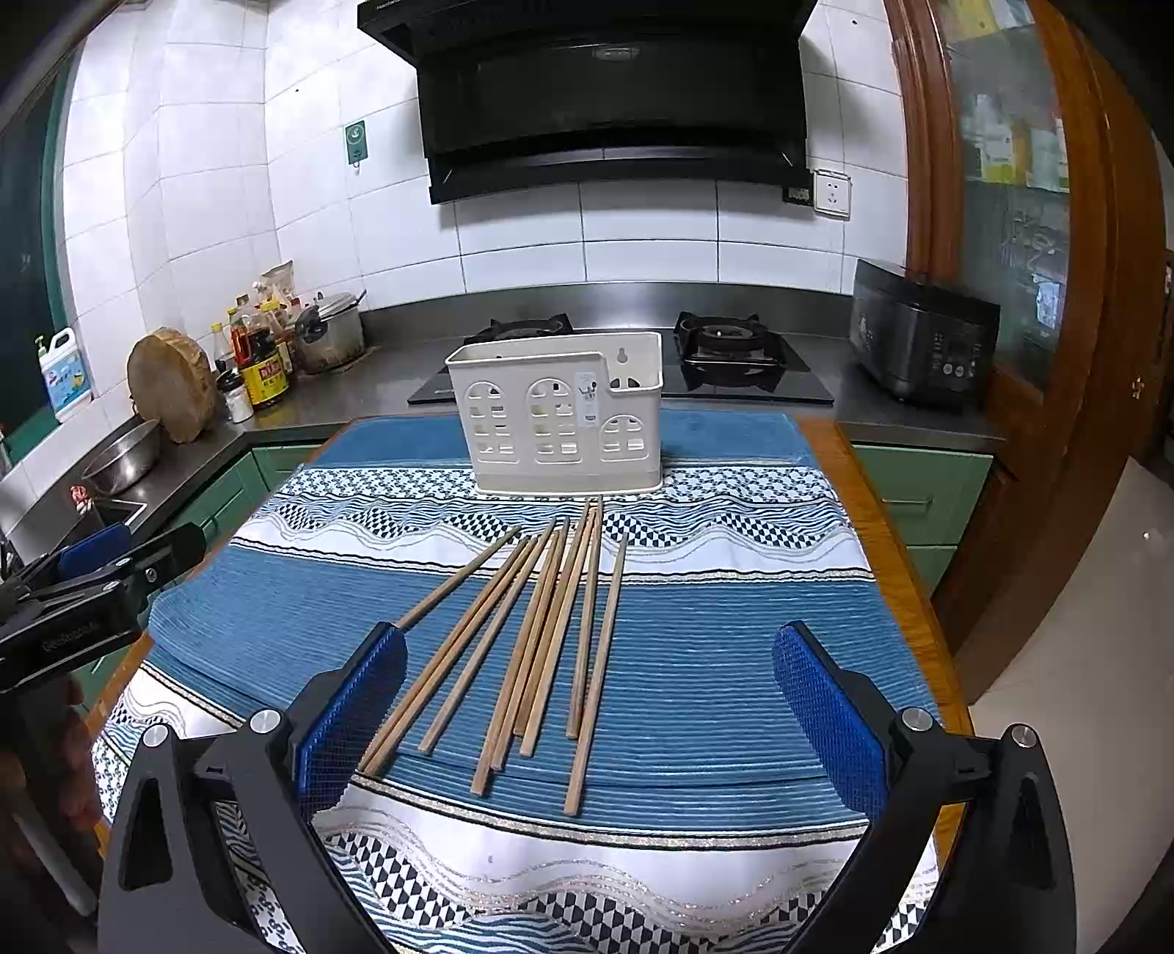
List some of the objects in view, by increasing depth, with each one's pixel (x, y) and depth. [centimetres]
- blue striped tablecloth: [709, 822]; 19.1 cm
- wooden chopstick: [573, 799]; 20.7 cm
- wooden chopstick: [427, 745]; 23.2 cm
- wooden chopstick: [388, 735]; 23.9 cm
- wooden chopstick: [497, 723]; 24.5 cm
- wooden chopstick: [579, 687]; 26.6 cm
- wooden chopstick: [529, 685]; 26.9 cm
- wooden chopstick: [533, 624]; 31.0 cm
- wooden chopstick: [569, 585]; 34.0 cm
- wooden chopstick: [558, 585]; 34.2 cm
- white plastic basket: [574, 414]; 39.7 cm
- black microwave oven: [923, 341]; 56.4 cm
- white wall socket: [832, 190]; 77.9 cm
- black gas stove: [705, 357]; 81.2 cm
- sauce bottle: [265, 379]; 87.6 cm
- metal cooking pot: [329, 332]; 99.2 cm

